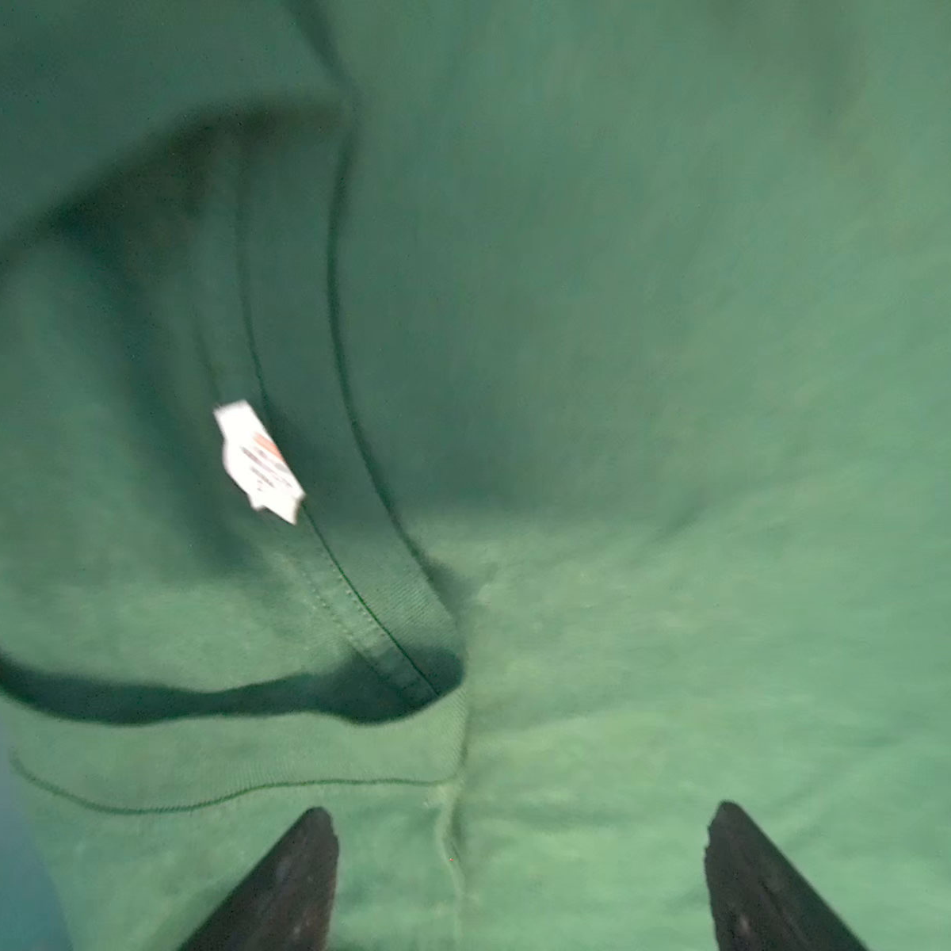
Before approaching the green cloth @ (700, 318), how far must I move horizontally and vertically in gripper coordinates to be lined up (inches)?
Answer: right: 2.0 in; up: 2.6 in
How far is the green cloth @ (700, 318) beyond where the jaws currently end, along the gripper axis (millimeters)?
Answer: 88 mm
